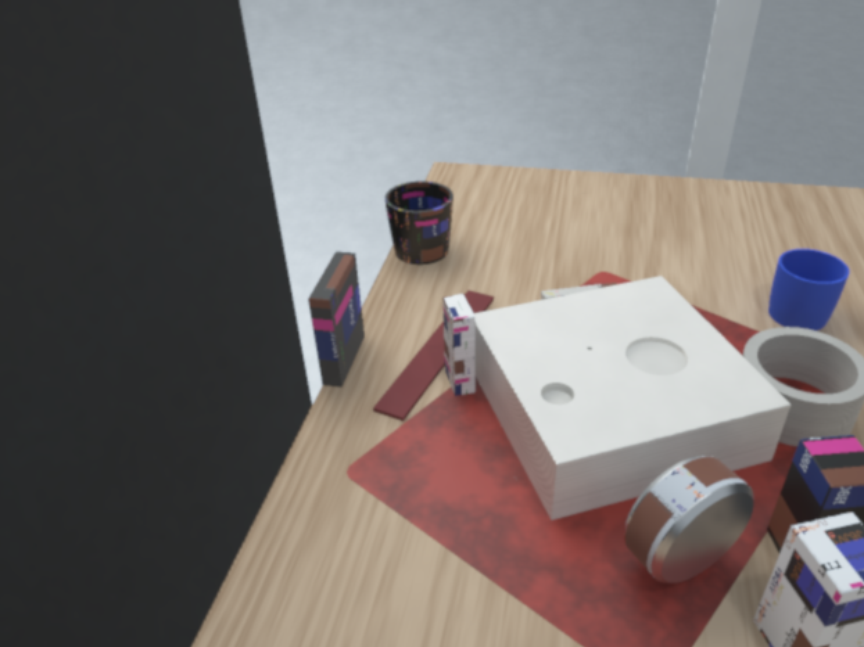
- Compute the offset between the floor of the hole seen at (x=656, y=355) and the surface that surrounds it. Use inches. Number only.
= 0.2
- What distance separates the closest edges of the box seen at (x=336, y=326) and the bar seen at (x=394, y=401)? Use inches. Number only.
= 1.6
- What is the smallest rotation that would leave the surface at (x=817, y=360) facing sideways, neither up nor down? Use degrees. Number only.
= 0
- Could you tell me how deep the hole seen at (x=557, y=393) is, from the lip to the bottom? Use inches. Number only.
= 0.3
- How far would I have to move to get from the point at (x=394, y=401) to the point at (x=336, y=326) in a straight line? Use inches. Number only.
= 3.2
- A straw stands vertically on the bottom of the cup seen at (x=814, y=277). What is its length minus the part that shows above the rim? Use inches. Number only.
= 2.1
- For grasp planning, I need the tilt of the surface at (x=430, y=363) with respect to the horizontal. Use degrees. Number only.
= 0
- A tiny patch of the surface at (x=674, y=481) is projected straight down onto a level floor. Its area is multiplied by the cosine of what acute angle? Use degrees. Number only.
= 21
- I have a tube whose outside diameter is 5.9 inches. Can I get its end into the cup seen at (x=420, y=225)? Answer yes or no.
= No
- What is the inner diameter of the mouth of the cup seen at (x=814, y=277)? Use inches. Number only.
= 2.2
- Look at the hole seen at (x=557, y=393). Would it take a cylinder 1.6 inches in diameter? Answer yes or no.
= No
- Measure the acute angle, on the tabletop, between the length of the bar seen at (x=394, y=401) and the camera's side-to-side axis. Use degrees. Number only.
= 63
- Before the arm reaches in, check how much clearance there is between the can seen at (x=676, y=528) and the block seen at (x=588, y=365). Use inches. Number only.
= 1.3
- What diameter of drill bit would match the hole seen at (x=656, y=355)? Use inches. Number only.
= 1.9
